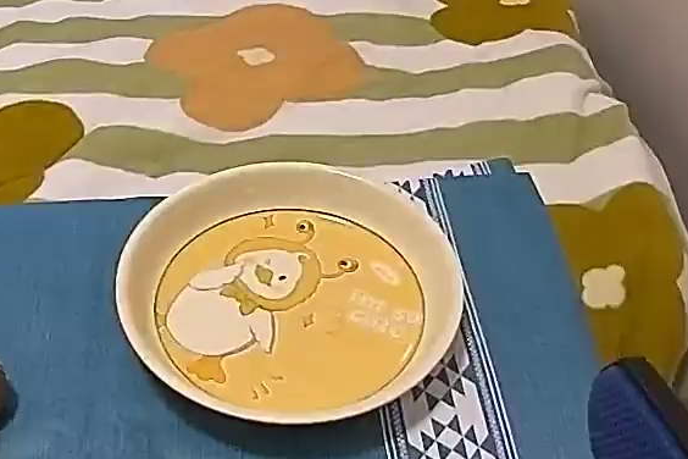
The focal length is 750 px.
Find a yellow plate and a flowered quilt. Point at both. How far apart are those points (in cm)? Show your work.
Yellow plate: at (283, 294), depth: about 45.1 cm
Flowered quilt: at (100, 57), depth: about 100.1 cm
Gap across the image: about 32.2 cm
Depth gap = 100.1 - 45.1 = 55.0 cm
Total distance = sqrt(gap across the image^2 + depth gap^2) = sqrt(32.2^2 + 55.0^2) = 63.7 cm
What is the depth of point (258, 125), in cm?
90.3
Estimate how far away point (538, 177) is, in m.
0.799
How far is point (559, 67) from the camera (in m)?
0.925
